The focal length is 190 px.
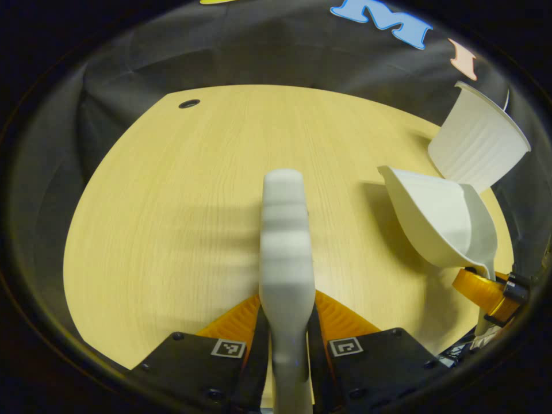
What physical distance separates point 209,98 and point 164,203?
0.365m

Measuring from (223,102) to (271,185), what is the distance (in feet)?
1.213

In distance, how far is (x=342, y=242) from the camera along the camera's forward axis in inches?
7.66

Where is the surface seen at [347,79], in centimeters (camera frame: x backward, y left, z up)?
(-42.0, -22.1, 47.0)

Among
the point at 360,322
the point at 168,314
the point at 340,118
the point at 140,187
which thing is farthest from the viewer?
the point at 340,118

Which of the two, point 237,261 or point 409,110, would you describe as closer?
point 237,261

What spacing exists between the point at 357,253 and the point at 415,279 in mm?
98

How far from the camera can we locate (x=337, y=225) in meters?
0.204

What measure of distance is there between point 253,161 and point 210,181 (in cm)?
6.9

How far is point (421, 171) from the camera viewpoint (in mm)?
273

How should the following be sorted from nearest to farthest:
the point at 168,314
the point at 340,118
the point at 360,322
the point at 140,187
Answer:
the point at 360,322 < the point at 168,314 < the point at 140,187 < the point at 340,118

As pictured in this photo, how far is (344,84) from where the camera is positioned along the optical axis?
440mm

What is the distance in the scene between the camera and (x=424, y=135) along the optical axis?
36.7 centimetres

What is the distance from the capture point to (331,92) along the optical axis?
1.471ft

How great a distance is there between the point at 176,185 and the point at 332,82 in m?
0.568

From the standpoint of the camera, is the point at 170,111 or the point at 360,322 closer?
the point at 360,322

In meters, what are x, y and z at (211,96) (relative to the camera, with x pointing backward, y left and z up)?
(-0.393, 0.179, 0.339)

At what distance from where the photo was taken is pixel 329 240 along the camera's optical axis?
0.640ft

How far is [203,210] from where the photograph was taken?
0.208 m

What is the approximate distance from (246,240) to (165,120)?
1.264ft

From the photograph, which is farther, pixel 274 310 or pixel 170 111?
pixel 170 111

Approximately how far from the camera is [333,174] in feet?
0.808

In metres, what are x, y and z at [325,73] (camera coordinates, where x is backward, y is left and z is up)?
(-0.416, -0.147, 0.476)
